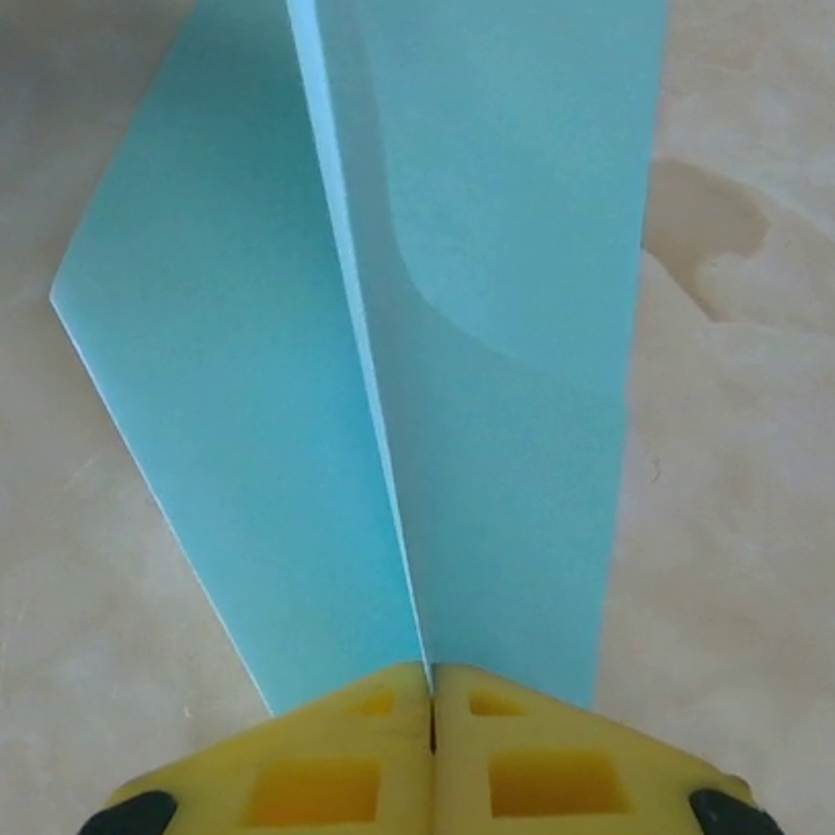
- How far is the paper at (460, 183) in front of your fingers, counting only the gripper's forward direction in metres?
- 0.080m.
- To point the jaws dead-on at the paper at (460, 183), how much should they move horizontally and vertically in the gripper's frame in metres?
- Shift it 0.007m right and 0.044m up.
